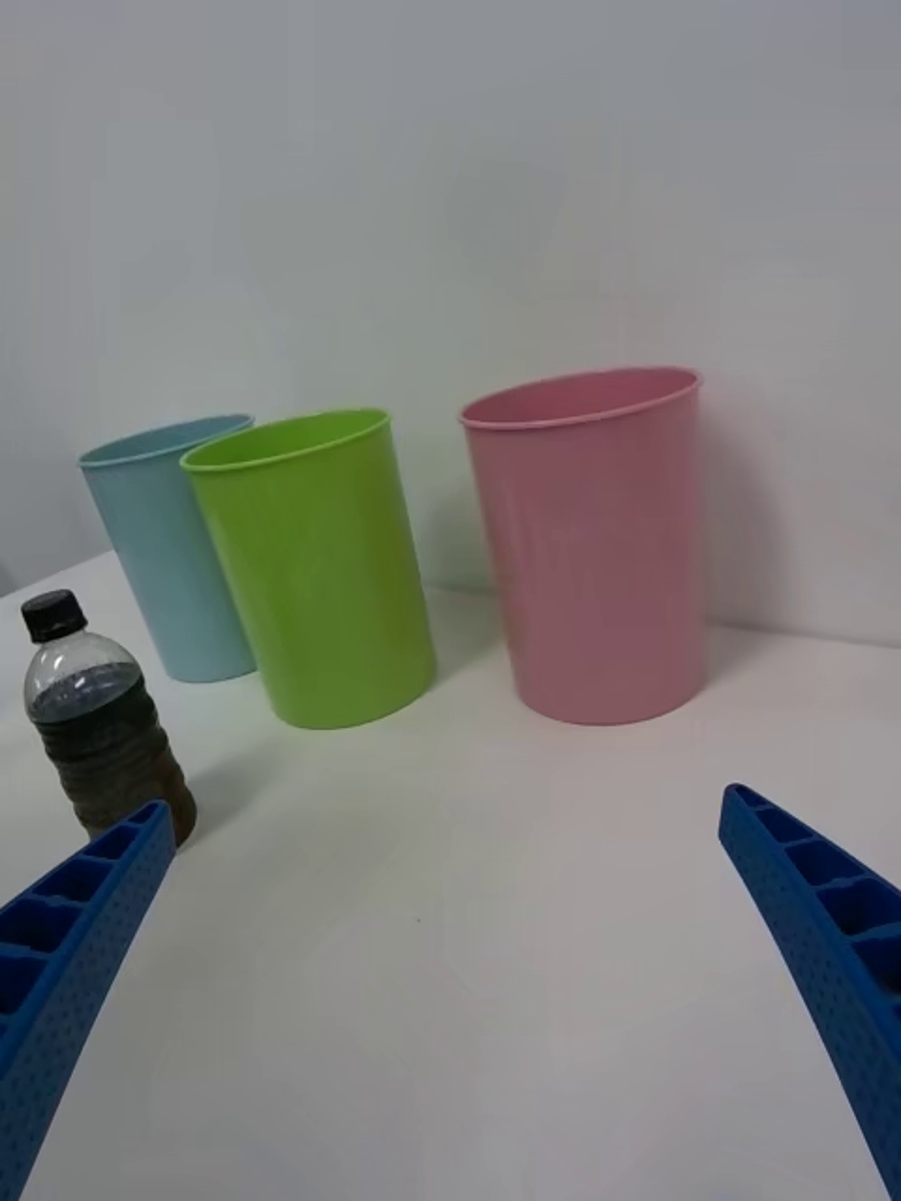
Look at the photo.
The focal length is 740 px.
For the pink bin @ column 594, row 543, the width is 0.146 metres.
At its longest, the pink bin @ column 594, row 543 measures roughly 0.270 metres.
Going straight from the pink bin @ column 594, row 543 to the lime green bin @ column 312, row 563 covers 0.203 metres.
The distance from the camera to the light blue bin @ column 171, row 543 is 0.649 metres.
